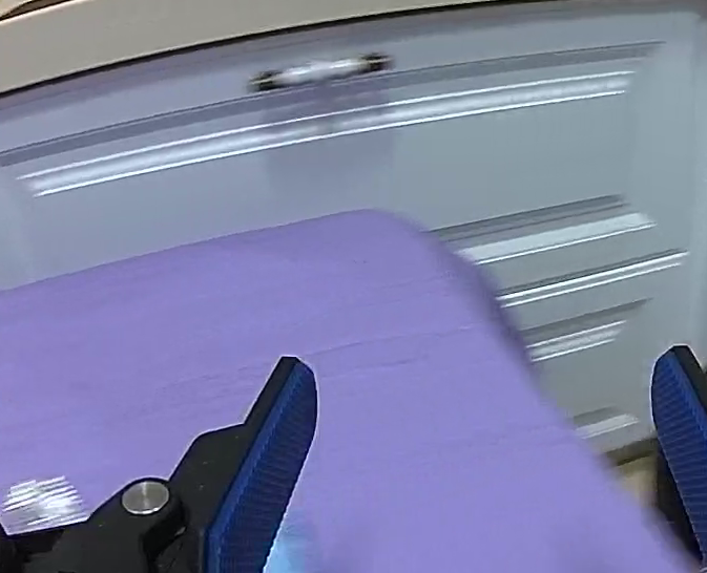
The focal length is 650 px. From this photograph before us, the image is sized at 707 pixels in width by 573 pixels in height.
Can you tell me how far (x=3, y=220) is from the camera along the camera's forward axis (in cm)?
57.5

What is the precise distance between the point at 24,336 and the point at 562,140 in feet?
1.661

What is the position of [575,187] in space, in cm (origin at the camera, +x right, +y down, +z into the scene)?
(22.7, -10.1, 63.0)

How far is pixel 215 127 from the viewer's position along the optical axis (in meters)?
0.557

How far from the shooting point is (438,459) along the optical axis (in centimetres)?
24.7

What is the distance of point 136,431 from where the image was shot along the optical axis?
0.937 feet

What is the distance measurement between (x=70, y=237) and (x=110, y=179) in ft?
0.255

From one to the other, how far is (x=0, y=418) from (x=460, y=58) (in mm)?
462

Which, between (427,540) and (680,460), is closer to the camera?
(680,460)

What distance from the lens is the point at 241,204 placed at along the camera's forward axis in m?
0.595

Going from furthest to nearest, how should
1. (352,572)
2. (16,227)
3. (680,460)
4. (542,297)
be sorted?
(542,297) → (16,227) → (352,572) → (680,460)

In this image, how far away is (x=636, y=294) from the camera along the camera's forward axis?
0.714m

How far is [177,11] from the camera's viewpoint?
18.99 inches

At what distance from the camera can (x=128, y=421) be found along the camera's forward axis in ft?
0.958

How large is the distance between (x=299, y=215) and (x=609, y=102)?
32.5cm

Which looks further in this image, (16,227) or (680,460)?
(16,227)

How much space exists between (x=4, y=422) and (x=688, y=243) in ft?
2.325

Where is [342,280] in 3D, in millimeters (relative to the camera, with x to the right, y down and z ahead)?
(-6, -3, 372)

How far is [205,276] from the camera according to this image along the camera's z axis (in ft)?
1.306

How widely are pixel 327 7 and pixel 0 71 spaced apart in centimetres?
29.9

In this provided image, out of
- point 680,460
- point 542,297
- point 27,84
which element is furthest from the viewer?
point 542,297

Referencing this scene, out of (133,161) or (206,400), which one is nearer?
(206,400)

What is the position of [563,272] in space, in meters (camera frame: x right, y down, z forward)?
(0.230, -0.014, 0.684)
